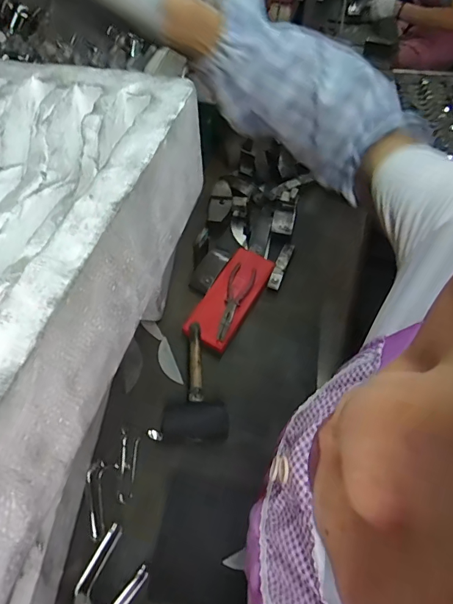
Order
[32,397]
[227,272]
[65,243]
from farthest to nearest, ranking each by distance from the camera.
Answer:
[227,272], [65,243], [32,397]

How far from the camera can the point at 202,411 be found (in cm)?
82.1

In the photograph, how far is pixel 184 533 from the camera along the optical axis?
0.72 meters

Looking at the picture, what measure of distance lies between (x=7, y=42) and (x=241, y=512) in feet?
3.10

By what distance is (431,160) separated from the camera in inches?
14.12

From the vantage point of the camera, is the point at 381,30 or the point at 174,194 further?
the point at 381,30

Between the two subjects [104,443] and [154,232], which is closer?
[154,232]

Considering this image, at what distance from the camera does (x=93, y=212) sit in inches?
7.87

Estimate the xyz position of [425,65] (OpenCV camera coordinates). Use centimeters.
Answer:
(99.8, -118.5, 211.9)

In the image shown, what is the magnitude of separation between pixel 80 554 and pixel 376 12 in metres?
2.20

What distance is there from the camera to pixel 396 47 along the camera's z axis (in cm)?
183.1

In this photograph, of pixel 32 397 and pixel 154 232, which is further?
pixel 154 232

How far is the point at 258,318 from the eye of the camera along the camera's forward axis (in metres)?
0.94

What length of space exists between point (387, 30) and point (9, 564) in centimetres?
236.8

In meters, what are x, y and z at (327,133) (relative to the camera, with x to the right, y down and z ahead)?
(0.103, -0.172, 0.433)

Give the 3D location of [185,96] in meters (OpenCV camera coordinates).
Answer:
(-0.025, -0.127, 0.262)

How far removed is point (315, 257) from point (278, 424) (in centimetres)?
41.3

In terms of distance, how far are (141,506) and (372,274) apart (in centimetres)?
70.3

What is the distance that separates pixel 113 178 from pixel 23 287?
0.248 ft

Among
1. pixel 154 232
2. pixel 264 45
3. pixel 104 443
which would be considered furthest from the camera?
pixel 104 443

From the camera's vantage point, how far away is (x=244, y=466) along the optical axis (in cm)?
78.0

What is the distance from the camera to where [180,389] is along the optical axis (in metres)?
0.85

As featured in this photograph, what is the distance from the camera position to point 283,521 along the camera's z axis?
12.44 inches
